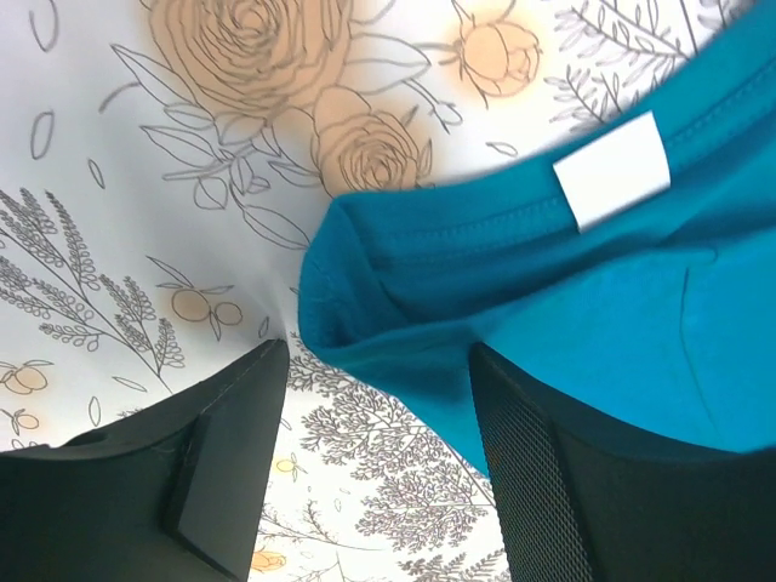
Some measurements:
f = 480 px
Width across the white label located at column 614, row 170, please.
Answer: 0.026 m
